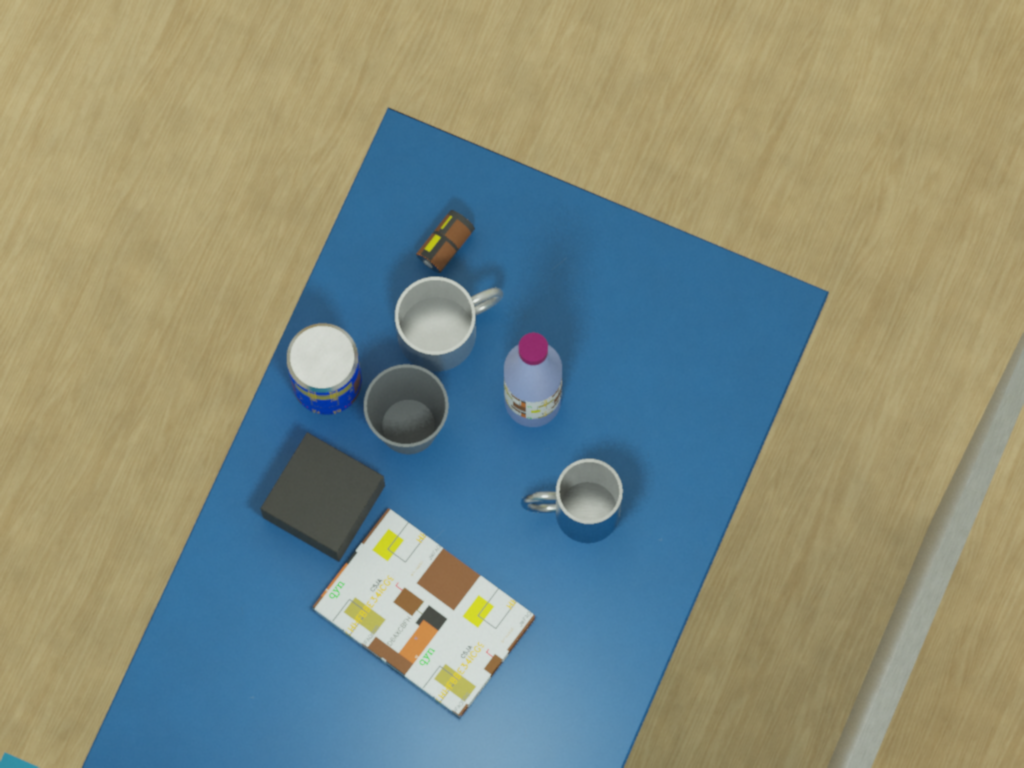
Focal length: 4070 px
I want to know how far point 665,472 is from the camera. (in feet) 14.1 feet
Work out how far the book at 424,613 is from the battery at 445,241. (in feet) 1.3 feet
From where this photo was taken, how far away is the book at 424,613 in feet? 13.9 feet
Please give distance of point 922,373 from point 366,473. (in feet) 3.9 feet
